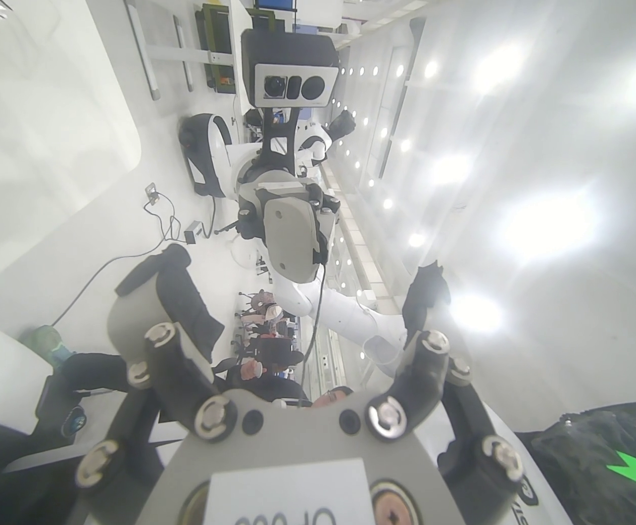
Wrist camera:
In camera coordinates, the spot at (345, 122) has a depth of 205 centimetres.
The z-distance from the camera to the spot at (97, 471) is 5 centimetres.
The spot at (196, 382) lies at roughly 7 centimetres from the camera.
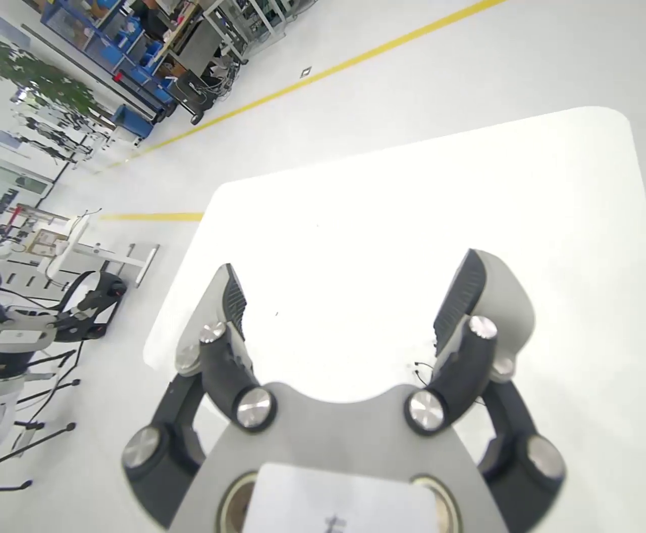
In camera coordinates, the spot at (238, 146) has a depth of 244 centimetres.
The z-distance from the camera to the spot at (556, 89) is 104 centimetres.
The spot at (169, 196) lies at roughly 285 centimetres from the camera.
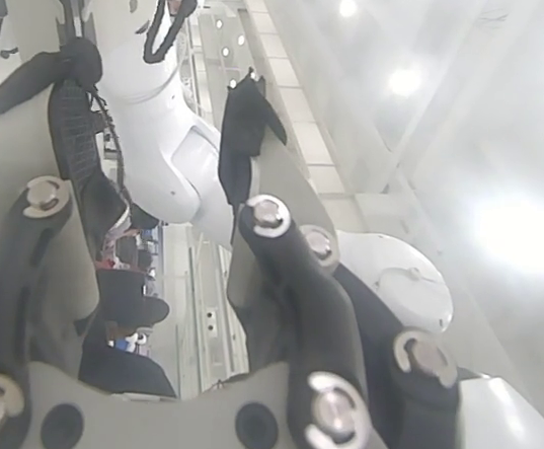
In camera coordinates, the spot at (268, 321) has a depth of 9 centimetres.
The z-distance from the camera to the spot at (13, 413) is 6 centimetres.
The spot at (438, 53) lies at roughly 489 centimetres from the camera.
